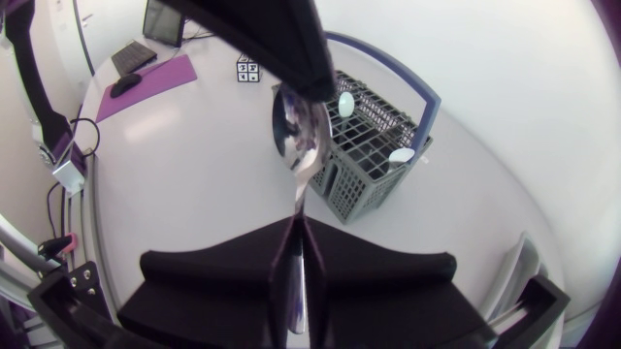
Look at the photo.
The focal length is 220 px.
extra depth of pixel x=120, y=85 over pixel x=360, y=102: 151 millimeters
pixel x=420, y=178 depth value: 388 millimeters
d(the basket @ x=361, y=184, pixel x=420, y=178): 220 millimeters
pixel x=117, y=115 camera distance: 441 millimeters
